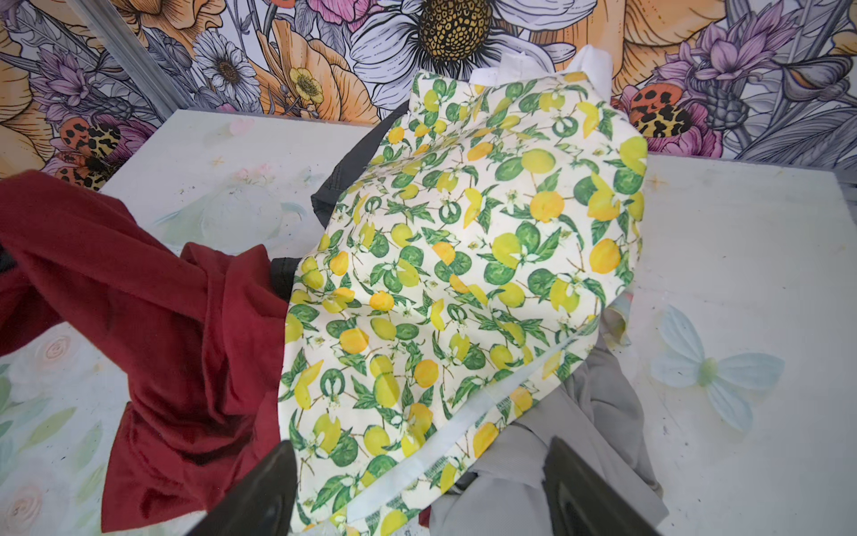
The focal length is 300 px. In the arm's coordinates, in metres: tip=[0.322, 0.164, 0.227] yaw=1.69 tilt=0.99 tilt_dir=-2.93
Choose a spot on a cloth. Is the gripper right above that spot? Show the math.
Cloth: pixel (183, 319)
Spot straight below the gripper: (444, 460)
Error right in the picture ≈ -0.193 m
Error up in the picture ≈ 0.090 m
Picture right, in the arm's axes = (cos(yaw), sin(yaw)) = (cos(1.69), sin(1.69)) = (-0.119, 0.993)
Picture up, in the arm's axes = (-sin(yaw), cos(yaw)) = (-0.993, -0.119)
Move = error right × picture right + error up × picture up = -0.193 × (-0.119, 0.993) + 0.090 × (-0.993, -0.119) = (-0.066, -0.202) m
Goal = tip + move = (0.322, 0.164) + (-0.066, -0.202) = (0.256, -0.038) m
Distance to move = √((-0.066)² + (-0.202)²) = 0.213 m
Lined up (within 0.02 m)? 0.213 ≥ 0.02, so no
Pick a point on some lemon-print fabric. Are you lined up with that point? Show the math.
Lemon-print fabric: pixel (471, 263)
Spot straight below the gripper: (444, 460)
Error right in the picture ≈ 0.030 m
Error up in the picture ≈ 0.129 m
Picture right, in the arm's axes = (cos(yaw), sin(yaw)) = (cos(1.69), sin(1.69)) = (-0.119, 0.993)
Picture up, in the arm's axes = (-sin(yaw), cos(yaw)) = (-0.993, -0.119)
Move = error right × picture right + error up × picture up = 0.030 × (-0.119, 0.993) + 0.129 × (-0.993, -0.119) = (-0.132, 0.014) m
Goal = tip + move = (0.322, 0.164) + (-0.132, 0.014) = (0.190, 0.178) m
Distance to move = √((-0.132)² + 0.014²) = 0.133 m
Lined up (within 0.02 m)? 0.133 ≥ 0.02, so no
